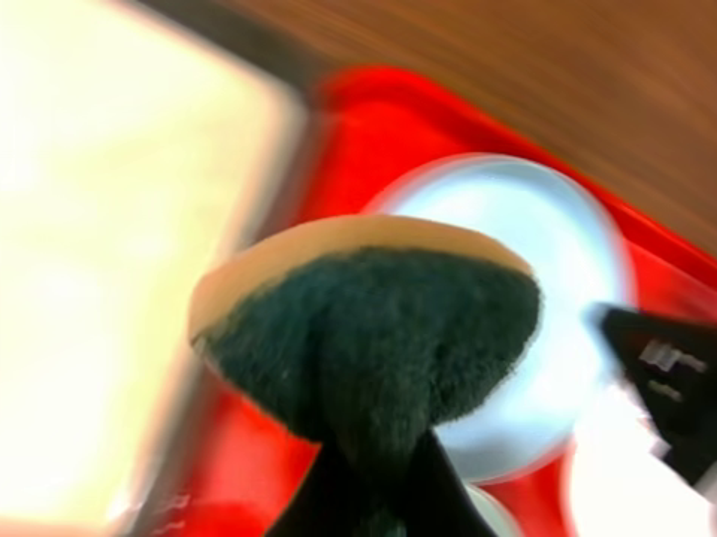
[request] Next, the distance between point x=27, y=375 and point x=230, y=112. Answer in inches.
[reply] Somewhere around 5.8in.
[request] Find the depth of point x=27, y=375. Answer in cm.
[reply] I'd say 21.9cm.
